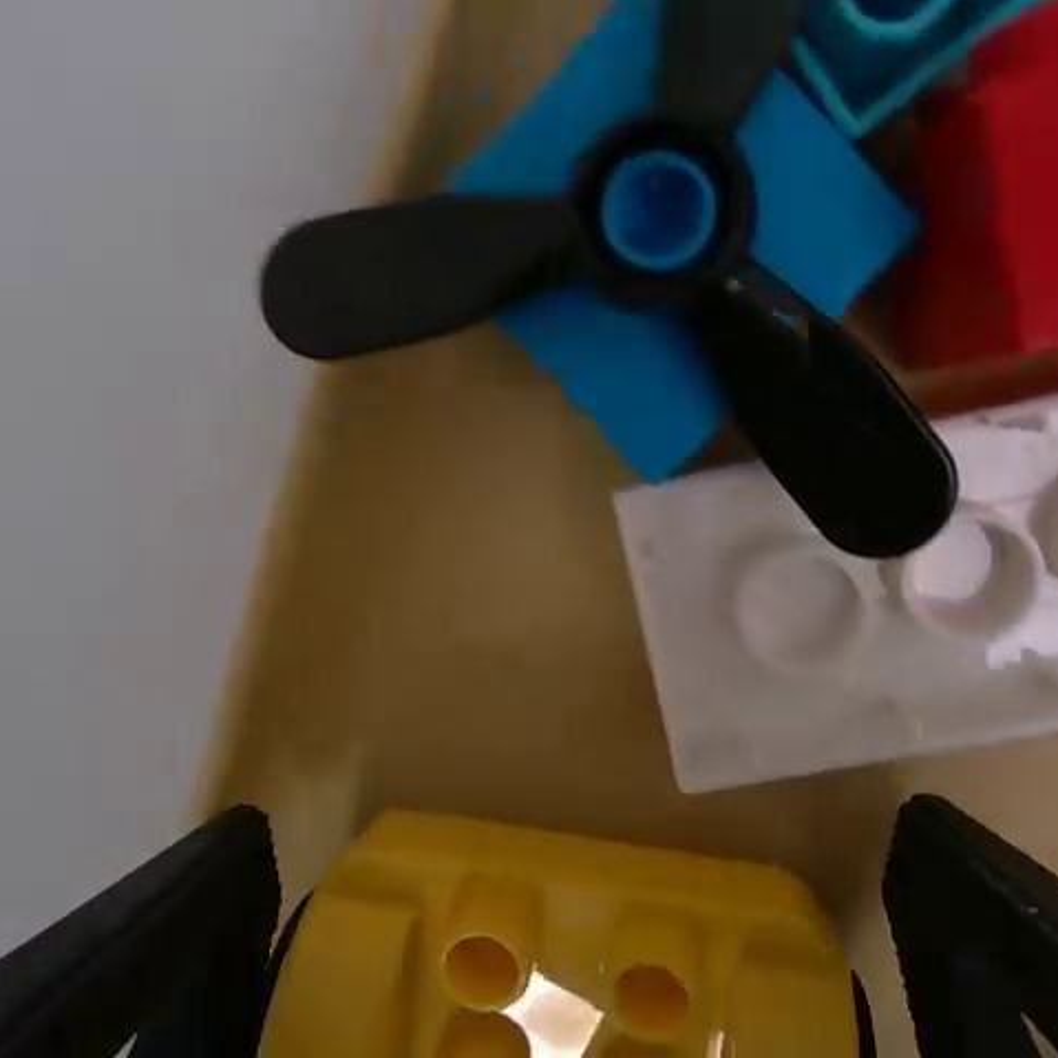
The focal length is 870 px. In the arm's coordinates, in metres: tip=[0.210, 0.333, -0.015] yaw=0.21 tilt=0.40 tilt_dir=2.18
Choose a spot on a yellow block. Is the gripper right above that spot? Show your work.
Yellow block: at (570, 950)
Spot straight below the gripper: (584, 849)
Offset right in the image ≈ 0.001 m
Offset up in the image ≈ -0.004 m
Image right, in the arm's axes = (cos(yaw), sin(yaw)) = (cos(0.21), sin(0.21)) = (0.978, 0.208)
Image up, in the arm's axes = (-sin(yaw), cos(yaw)) = (-0.208, 0.978)
Move = offset right · image right + offset up · image up = 0.001 · (0.978, 0.208) + (-0.004) · (-0.208, 0.978) = (0.002, -0.004) m
New position = tip + move = (0.210, 0.333) + (0.002, -0.004) = (0.212, 0.329) m
Length of the move = √(0.002² + (-0.004)²) = 0.004 m
Lined up (within 0.02 m)? 0.004 < 0.02, so yes
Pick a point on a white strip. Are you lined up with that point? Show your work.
White strip: at (959, 584)
Spot straight below the gripper: (584, 849)
Offset right in the image ≈ 0.037 m
Offset up in the image ≈ 0.031 m
Image right, in the arm's axes = (cos(yaw), sin(yaw)) = (cos(0.21), sin(0.21)) = (0.978, 0.208)
Image up, in the arm's axes = (-sin(yaw), cos(yaw)) = (-0.208, 0.978)
Move = offset right · image right + offset up · image up = 0.037 · (0.978, 0.208) + 0.031 · (-0.208, 0.978) = (0.030, 0.038) m
New position = tip + move = (0.210, 0.333) + (0.030, 0.038) = (0.240, 0.371) m
Length of the move = √(0.030² + 0.038²) = 0.048 m
Lined up (within 0.02 m)? 0.048 ≥ 0.02, so no
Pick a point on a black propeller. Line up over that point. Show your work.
Black propeller: at (659, 208)
Spot straight below the gripper: (584, 849)
Offset right in the image ≈ 0.009 m
Offset up in the image ≈ 0.063 m
Image right, in the arm's axes = (cos(yaw), sin(yaw)) = (cos(0.21), sin(0.21)) = (0.978, 0.208)
Image up, in the arm's axes = (-sin(yaw), cos(yaw)) = (-0.208, 0.978)
Move = offset right · image right + offset up · image up = 0.009 · (0.978, 0.208) + 0.063 · (-0.208, 0.978) = (-0.004, 0.063) m
New position = tip + move = (0.210, 0.333) + (-0.004, 0.063) = (0.206, 0.396) m
Length of the move = √((-0.004)² + 0.063²) = 0.063 m
Lined up before the move (within 0.02 m)? 0.063 ≥ 0.02, so no
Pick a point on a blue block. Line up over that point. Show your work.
Blue block: at (606, 374)
Spot straight below the gripper: (584, 849)
Offset right in the image ≈ 0.005 m
Offset up in the image ≈ 0.050 m
Image right, in the arm's axes = (cos(yaw), sin(yaw)) = (cos(0.21), sin(0.21)) = (0.978, 0.208)
Image up, in the arm's axes = (-sin(yaw), cos(yaw)) = (-0.208, 0.978)
Move = offset right · image right + offset up · image up = 0.005 · (0.978, 0.208) + 0.050 · (-0.208, 0.978) = (-0.006, 0.050) m
New position = tip + move = (0.210, 0.333) + (-0.006, 0.050) = (0.204, 0.383) m
Length of the move = √((-0.006)² + 0.050²) = 0.050 m
Lined up before the move (within 0.02 m)? 0.050 ≥ 0.02, so no
